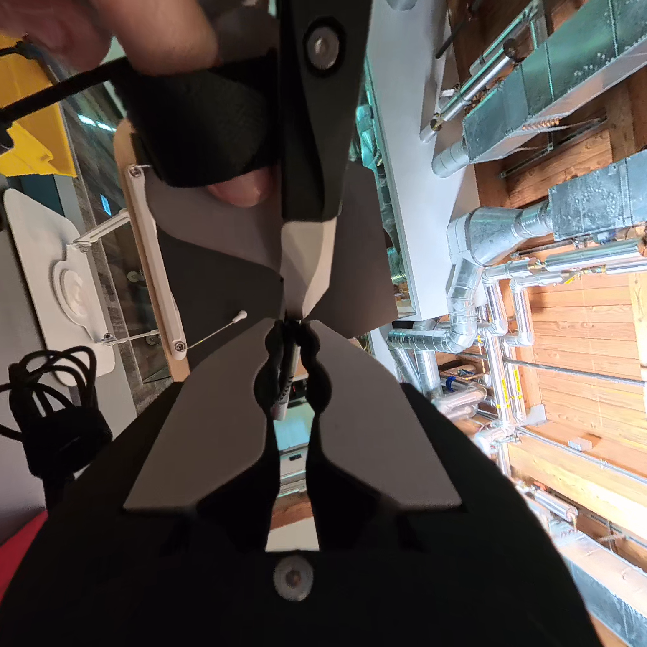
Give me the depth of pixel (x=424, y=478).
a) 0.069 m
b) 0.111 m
a) 0.069 m
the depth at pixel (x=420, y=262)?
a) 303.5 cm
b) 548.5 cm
a) 303.5 cm
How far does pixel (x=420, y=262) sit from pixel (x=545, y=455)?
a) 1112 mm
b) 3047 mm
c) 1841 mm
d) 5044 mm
c) 1841 mm
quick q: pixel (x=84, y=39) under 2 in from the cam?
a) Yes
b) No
b) No
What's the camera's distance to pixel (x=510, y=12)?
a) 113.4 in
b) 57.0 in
a) 113.4 in
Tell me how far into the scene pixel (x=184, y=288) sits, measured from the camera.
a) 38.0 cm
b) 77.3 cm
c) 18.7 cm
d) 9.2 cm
a) 38.0 cm
